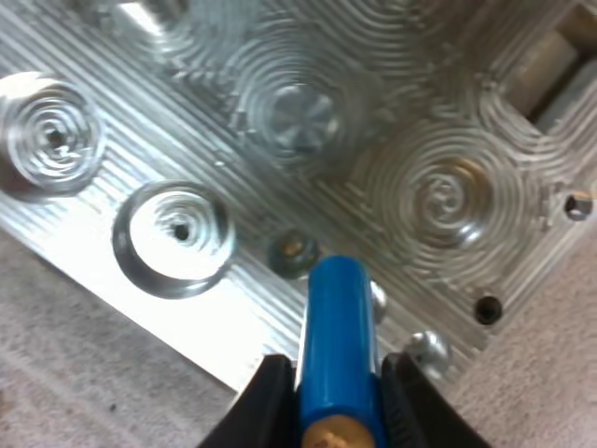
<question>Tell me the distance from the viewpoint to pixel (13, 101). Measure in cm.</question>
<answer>I'd say 18 centimetres.</answer>
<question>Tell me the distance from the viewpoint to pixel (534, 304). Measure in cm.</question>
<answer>I'd say 27 centimetres.</answer>
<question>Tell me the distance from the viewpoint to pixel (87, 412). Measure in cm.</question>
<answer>I'd say 25 centimetres.</answer>
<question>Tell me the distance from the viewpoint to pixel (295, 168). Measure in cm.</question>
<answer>I'd say 19 centimetres.</answer>
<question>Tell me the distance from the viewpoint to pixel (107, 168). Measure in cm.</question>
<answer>I'd say 19 centimetres.</answer>
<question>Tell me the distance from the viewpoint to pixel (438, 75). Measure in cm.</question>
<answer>I'd say 19 centimetres.</answer>
